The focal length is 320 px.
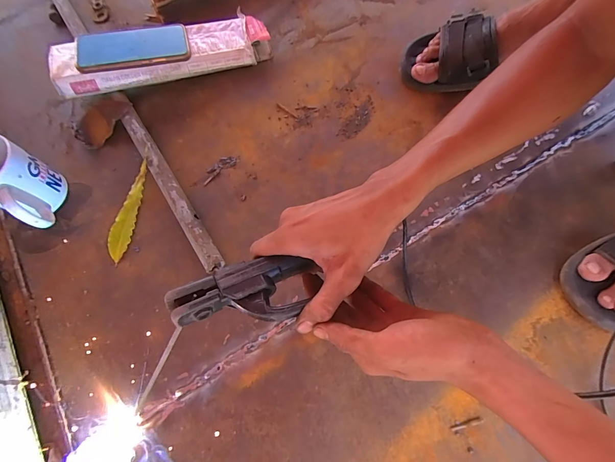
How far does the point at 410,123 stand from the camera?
0.513 metres

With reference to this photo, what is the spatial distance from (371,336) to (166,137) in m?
0.463

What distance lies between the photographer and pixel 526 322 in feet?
1.316

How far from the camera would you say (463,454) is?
1.161 ft

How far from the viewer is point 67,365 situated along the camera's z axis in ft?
1.322

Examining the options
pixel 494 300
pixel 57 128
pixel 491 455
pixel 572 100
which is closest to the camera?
pixel 572 100

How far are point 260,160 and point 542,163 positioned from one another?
41.6 cm

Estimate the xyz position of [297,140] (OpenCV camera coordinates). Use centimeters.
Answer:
(-1.6, -14.5, 51.4)

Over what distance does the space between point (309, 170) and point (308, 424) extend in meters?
0.338

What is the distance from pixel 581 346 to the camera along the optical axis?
15.52 inches

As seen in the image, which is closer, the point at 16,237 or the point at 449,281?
the point at 449,281

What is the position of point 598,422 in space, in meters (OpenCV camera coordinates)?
(0.177, 0.117, 0.195)

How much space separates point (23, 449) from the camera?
1.198 ft

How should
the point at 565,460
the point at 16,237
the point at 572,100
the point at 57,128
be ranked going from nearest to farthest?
the point at 565,460 → the point at 572,100 → the point at 16,237 → the point at 57,128

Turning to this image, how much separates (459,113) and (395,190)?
0.098 metres

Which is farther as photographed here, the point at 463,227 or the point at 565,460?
the point at 463,227

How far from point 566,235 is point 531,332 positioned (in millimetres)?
147

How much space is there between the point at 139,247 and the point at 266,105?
11.70 inches

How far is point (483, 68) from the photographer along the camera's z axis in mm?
469

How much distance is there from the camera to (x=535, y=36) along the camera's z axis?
28.8 centimetres

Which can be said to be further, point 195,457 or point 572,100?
point 195,457

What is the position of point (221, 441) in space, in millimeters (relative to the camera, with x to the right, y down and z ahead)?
(-100, 244, 371)

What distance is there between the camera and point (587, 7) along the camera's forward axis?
0.259 metres
